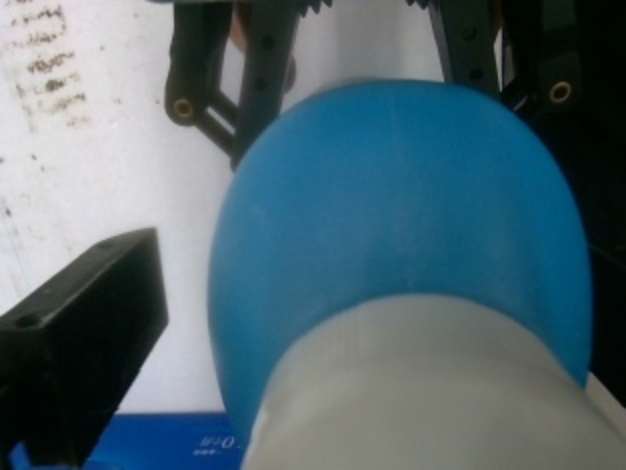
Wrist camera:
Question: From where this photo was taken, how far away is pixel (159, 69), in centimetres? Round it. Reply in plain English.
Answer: It's roughly 23 cm from the lens.

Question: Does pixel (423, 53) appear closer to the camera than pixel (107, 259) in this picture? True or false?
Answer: False.

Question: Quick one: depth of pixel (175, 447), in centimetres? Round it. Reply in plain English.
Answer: It's about 27 cm away.

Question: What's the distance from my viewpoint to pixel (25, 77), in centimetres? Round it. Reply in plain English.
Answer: Somewhere near 24 cm.

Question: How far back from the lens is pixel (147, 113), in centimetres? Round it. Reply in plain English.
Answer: Maybe 24 cm.

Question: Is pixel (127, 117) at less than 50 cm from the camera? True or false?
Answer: True.

